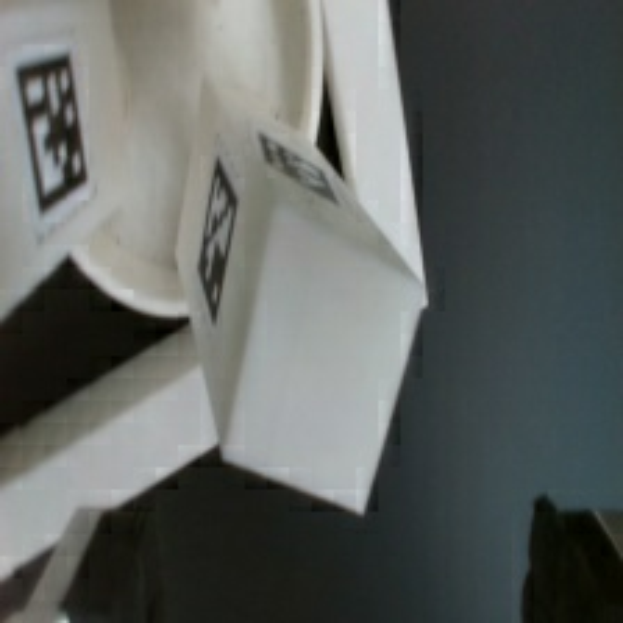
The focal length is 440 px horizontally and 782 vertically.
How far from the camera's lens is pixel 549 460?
23.3 cm

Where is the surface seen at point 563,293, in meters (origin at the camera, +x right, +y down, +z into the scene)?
(0.119, -0.004, 0.212)

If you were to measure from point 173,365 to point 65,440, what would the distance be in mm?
43

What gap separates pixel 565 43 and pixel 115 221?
0.186 metres

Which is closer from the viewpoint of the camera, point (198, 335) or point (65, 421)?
point (198, 335)

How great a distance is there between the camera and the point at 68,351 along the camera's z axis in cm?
18.4

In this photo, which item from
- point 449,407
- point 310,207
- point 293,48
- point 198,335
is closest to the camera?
point 310,207

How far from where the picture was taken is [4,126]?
0.091 m

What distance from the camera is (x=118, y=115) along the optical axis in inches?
5.37

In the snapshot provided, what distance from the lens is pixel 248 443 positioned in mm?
93

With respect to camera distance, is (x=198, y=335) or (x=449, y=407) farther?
(x=449, y=407)

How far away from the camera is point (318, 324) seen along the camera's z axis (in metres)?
0.090

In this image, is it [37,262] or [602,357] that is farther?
[602,357]

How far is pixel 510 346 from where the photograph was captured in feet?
0.702

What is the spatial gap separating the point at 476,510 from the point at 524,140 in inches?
4.30

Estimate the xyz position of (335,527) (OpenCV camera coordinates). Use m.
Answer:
(0.010, 0.063, 0.222)

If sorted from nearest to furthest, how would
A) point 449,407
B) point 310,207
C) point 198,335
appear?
point 310,207
point 198,335
point 449,407

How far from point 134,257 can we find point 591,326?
0.694 feet

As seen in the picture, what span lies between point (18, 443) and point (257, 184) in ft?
0.485

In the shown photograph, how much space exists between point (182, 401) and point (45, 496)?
0.176 feet

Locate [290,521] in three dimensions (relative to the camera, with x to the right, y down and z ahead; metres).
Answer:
(-0.013, 0.060, 0.217)

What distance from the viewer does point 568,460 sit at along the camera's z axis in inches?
9.23

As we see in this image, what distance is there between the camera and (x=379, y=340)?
0.093 metres
